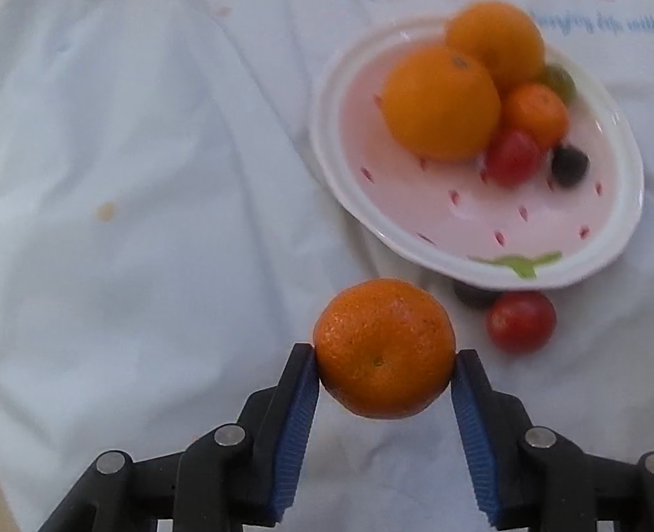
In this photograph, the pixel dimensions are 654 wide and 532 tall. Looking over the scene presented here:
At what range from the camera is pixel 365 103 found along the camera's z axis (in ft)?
0.738

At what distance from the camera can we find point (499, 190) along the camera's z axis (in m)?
0.214

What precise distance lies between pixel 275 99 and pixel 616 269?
21.6cm

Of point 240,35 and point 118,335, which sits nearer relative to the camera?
point 118,335

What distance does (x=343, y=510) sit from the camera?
15.7cm

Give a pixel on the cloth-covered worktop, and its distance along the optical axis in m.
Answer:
[148,201], 0.190 m

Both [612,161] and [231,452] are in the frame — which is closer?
[231,452]

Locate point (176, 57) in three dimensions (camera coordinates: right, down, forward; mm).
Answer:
(-100, -129, 224)

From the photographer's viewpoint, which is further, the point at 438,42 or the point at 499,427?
the point at 438,42

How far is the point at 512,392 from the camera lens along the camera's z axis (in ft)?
0.574

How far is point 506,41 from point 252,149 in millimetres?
154

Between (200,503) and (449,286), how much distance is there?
0.158 metres

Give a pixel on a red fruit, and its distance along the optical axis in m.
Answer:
(521,321), 0.164 m

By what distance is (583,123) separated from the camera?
0.711ft

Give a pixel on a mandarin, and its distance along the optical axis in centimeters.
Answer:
(385, 356), 10.8 centimeters

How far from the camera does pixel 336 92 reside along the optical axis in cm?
21.4

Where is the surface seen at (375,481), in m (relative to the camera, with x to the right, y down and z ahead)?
(0.019, 0.095, 0.162)

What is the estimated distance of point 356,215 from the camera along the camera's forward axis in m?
0.182

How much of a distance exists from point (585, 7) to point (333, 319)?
345 mm

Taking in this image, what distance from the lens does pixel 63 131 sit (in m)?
0.208
